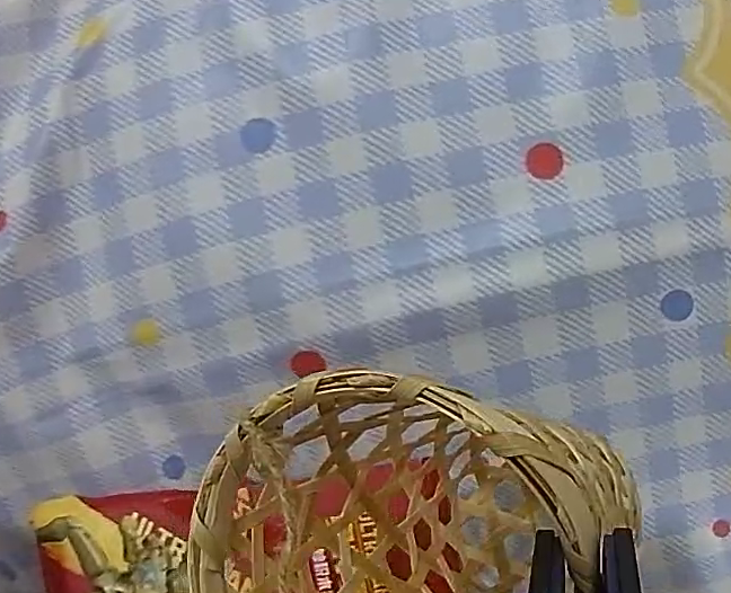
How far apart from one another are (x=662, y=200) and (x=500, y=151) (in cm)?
7.0

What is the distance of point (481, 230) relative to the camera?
27.8 centimetres

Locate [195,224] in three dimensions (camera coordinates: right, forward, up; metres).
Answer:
(-0.073, 0.288, 0.031)

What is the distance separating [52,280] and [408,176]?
166 mm

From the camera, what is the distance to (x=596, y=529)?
0.11 metres

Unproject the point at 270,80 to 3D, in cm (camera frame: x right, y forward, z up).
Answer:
(-4.4, 28.1, 8.9)

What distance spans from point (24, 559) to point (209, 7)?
0.28 m

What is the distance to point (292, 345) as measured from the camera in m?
0.29

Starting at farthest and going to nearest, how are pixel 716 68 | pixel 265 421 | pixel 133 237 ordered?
1. pixel 133 237
2. pixel 716 68
3. pixel 265 421

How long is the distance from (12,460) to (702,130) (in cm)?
34.9

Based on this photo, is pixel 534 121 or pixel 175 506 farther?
pixel 175 506

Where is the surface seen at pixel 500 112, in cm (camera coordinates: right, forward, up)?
(5.1, 27.2, 7.5)

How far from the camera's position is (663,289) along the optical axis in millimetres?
272

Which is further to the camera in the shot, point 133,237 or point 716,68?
point 133,237

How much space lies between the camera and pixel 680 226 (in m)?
0.26

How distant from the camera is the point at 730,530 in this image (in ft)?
0.95

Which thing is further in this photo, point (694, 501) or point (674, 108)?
point (694, 501)

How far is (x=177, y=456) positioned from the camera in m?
0.32

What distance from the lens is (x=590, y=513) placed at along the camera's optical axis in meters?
0.11

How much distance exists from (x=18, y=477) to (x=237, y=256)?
16.0cm

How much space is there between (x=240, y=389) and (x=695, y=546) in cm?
22.8

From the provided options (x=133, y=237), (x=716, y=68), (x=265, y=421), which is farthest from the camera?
(x=133, y=237)

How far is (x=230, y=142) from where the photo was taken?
28.4cm
